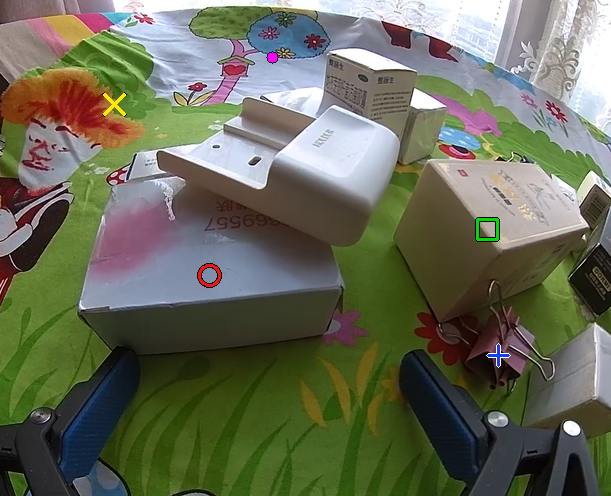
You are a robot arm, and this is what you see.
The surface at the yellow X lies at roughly 22cm from the camera.
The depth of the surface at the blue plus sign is 10cm.
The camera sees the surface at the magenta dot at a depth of 31cm.
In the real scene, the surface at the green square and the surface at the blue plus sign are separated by 5cm, point to point.
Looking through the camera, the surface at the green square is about 10cm away.
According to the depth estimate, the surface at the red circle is 9cm from the camera.
